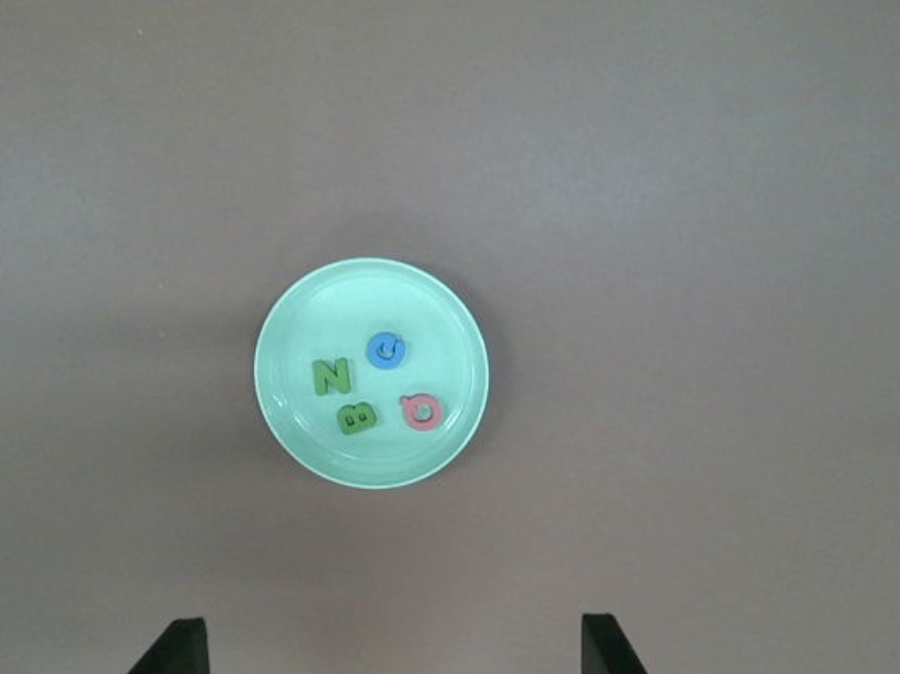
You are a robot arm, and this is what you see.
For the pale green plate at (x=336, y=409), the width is 8in.
